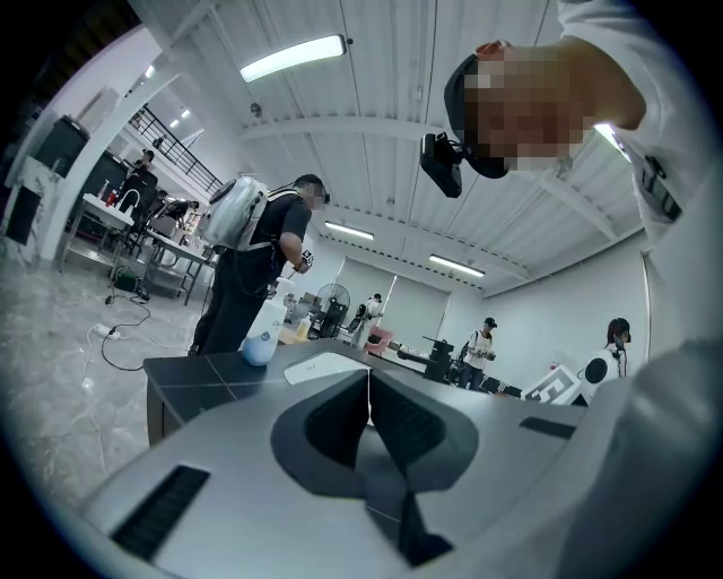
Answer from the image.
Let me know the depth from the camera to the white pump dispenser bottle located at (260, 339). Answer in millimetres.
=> ~268 millimetres.
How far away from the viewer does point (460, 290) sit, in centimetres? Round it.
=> ~427 centimetres.
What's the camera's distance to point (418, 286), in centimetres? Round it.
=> ~453 centimetres.
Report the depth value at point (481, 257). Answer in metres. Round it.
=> ~2.79 metres.
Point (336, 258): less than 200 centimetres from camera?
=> No.
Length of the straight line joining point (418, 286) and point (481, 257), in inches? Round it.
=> ~77 inches.
